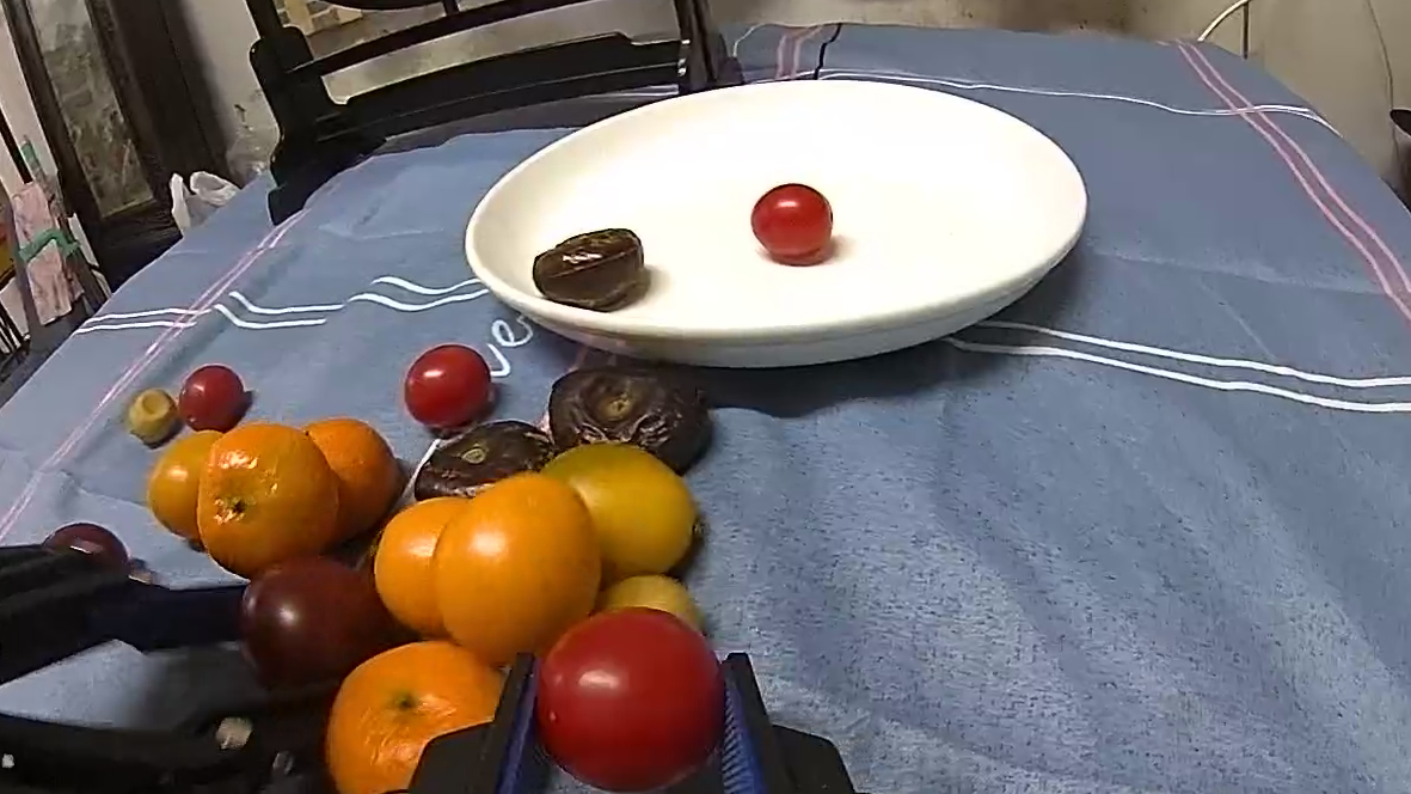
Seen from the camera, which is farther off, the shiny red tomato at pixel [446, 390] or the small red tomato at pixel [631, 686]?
the shiny red tomato
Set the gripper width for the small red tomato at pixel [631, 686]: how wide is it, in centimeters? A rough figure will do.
~3cm
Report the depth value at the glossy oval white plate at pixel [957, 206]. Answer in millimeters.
~278mm
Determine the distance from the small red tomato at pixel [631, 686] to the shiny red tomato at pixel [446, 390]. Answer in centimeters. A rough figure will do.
~16cm
